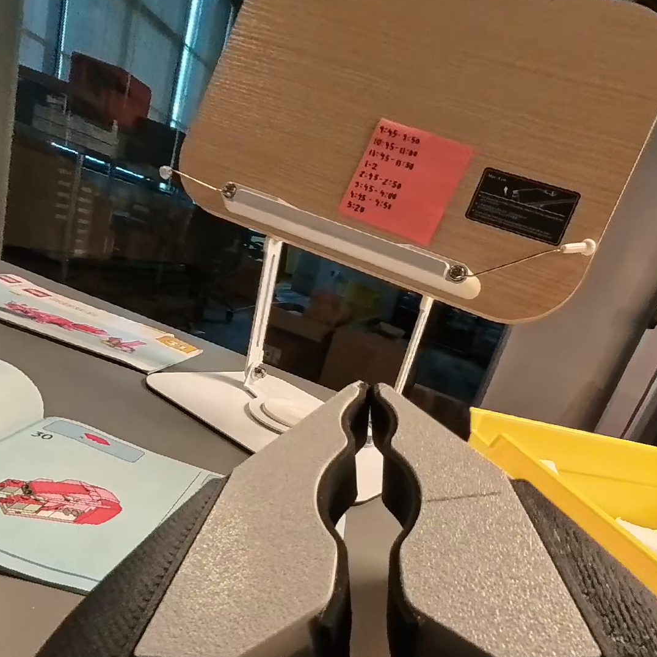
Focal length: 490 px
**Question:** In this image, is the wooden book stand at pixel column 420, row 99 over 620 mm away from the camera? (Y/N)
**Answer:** N

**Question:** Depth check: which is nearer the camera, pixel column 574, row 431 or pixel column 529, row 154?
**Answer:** pixel column 574, row 431

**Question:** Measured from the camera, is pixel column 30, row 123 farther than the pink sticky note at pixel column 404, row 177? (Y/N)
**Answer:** Y

